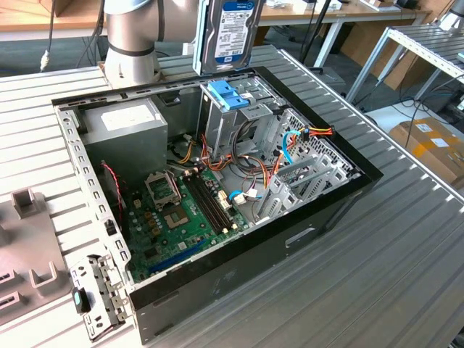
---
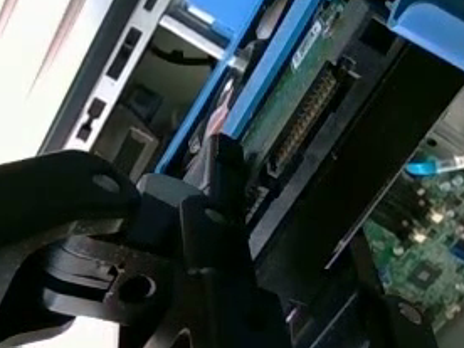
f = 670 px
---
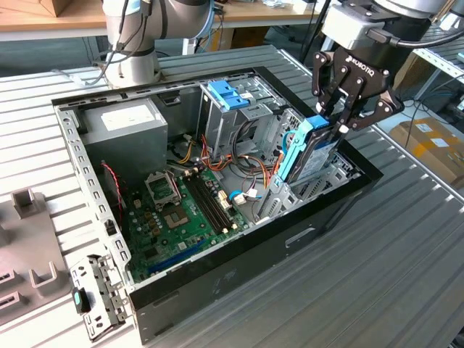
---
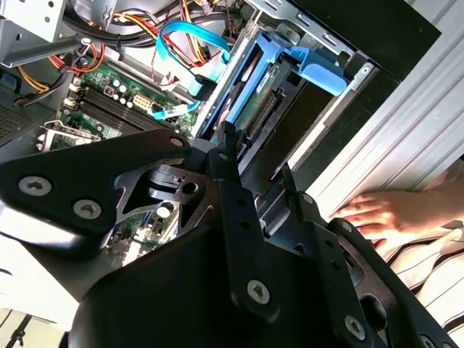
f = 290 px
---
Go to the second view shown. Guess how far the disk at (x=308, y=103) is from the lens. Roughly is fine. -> It's about 14 cm away.
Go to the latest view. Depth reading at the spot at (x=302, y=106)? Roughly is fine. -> The spot at (x=302, y=106) sits about 13 cm away.
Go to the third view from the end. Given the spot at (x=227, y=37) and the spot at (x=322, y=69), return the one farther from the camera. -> I'd go with the spot at (x=227, y=37).
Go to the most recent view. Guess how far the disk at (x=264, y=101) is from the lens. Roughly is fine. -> It's 14 cm away.
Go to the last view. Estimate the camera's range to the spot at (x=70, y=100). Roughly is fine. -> Maybe 34 cm.
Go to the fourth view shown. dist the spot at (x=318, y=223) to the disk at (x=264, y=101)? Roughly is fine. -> 6 cm or so.
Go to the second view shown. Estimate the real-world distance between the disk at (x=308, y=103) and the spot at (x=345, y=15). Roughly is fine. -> My estimate is 2 cm.
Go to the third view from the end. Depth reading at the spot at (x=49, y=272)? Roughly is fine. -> I'd say 11 cm.
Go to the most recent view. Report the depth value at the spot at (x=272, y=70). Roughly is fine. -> It's about 15 cm away.
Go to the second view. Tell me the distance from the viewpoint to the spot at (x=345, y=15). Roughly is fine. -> Maybe 14 cm.
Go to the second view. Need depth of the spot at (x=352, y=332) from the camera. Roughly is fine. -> It's 13 cm away.
